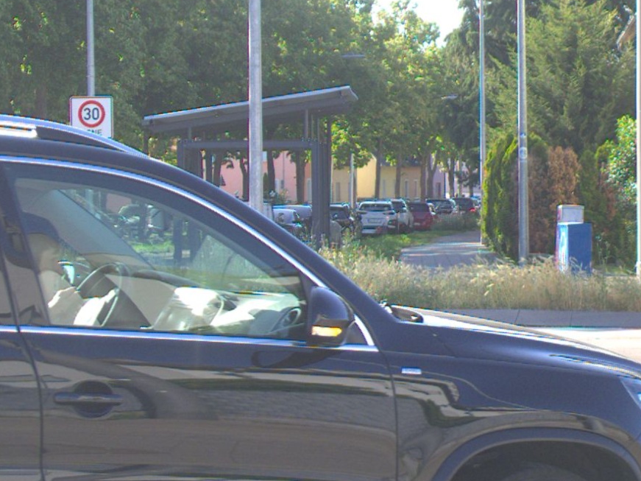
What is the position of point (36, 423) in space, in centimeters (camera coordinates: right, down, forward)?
(-72, 46, 642)

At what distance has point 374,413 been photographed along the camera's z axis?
275 inches

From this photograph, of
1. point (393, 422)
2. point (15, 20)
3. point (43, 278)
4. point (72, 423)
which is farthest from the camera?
point (15, 20)

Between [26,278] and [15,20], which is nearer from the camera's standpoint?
[26,278]

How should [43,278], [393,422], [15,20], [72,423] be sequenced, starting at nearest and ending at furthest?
[72,423]
[393,422]
[43,278]
[15,20]

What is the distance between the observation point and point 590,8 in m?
77.9

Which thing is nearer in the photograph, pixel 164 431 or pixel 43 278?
pixel 164 431

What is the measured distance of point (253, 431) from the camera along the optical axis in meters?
6.73

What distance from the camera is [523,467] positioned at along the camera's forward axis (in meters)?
7.26

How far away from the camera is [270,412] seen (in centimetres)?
674

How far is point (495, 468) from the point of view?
737 centimetres

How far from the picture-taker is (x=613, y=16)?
255ft

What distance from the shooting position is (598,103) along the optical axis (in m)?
76.5

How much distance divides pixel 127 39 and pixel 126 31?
398 mm

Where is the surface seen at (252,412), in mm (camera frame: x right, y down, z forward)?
(-183, 458, 6748)

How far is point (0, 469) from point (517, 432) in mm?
1544

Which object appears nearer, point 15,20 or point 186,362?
point 186,362

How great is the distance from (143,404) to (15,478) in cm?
38

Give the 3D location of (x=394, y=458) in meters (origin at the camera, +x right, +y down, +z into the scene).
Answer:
(0.20, 0.59, 6.91)

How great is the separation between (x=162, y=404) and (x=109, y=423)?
0.15 metres

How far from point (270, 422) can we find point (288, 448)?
0.10 metres

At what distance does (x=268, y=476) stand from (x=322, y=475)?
0.47 ft

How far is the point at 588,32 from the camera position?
256 feet
